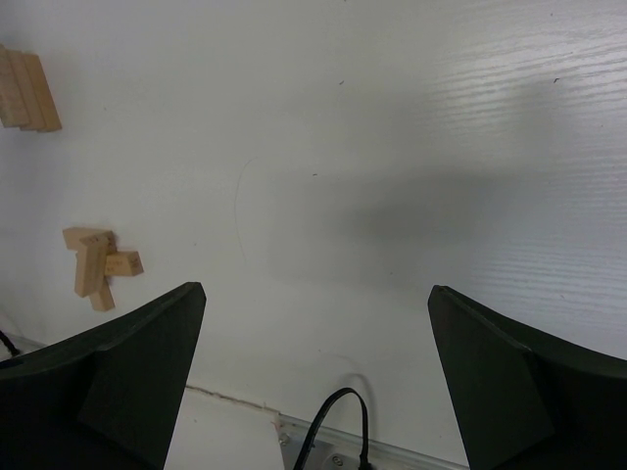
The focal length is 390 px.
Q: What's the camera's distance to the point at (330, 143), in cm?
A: Roughly 27.3 centimetres.
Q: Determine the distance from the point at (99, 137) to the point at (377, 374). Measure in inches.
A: Roughly 13.9 inches.
